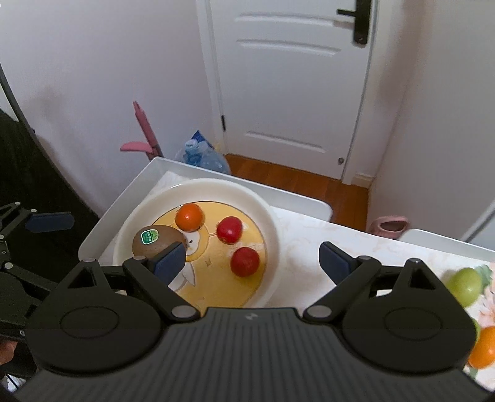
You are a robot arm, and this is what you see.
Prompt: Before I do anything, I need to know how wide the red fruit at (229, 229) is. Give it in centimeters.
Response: 3.1 centimeters

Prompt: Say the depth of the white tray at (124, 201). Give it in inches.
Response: 11.6 inches

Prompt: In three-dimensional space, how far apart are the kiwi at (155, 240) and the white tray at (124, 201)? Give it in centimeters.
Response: 10.1 centimeters

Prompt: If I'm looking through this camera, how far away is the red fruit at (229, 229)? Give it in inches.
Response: 10.3 inches

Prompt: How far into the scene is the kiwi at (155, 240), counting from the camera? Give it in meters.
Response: 0.237 meters

